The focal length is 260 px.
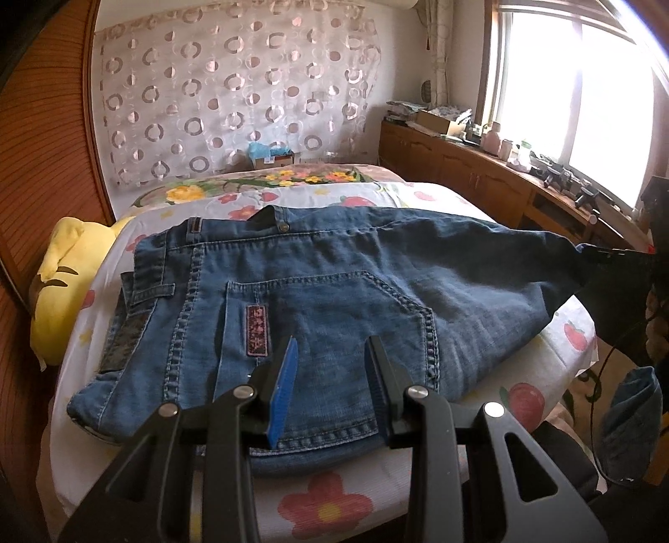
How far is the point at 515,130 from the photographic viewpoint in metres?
1.300

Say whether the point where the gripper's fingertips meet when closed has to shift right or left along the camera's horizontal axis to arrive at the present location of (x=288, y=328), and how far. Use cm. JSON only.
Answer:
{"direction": "left", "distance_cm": 3.2}

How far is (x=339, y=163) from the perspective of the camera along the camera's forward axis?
2084 mm

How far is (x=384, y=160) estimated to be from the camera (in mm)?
2140

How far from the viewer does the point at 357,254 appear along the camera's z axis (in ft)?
0.856

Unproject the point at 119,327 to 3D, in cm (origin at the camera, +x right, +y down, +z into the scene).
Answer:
(-20.8, 5.0, 18.3)

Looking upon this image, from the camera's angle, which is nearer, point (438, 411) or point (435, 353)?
point (438, 411)

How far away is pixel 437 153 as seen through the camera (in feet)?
5.052

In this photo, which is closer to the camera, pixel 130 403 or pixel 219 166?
pixel 130 403

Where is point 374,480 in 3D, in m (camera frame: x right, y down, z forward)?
(0.027, 0.131, 0.124)

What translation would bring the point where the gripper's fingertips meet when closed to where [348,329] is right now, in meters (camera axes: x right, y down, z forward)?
(0.013, 0.005, 0.061)

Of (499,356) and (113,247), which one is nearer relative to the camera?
(499,356)

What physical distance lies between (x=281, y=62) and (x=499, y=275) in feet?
6.720

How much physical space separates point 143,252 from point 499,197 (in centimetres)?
156.9

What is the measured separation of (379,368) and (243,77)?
6.821 ft

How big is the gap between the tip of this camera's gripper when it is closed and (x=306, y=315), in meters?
0.068

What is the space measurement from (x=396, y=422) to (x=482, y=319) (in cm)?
15.4

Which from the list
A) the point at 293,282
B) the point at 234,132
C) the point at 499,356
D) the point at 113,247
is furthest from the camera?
the point at 234,132

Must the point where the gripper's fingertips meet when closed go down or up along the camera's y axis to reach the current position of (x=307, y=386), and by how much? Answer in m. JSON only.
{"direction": "down", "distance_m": 0.038}

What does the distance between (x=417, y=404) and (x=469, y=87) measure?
2294 millimetres

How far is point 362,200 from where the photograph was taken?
426 millimetres

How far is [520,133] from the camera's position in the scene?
50.19 inches

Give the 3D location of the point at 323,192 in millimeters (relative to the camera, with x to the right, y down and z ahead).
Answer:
(-15, -149, 441)

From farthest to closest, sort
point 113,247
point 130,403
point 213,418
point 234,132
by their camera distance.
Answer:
point 234,132
point 113,247
point 130,403
point 213,418

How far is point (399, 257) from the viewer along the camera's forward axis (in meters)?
0.265

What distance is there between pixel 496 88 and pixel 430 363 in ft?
7.300

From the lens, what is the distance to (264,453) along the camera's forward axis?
114 mm
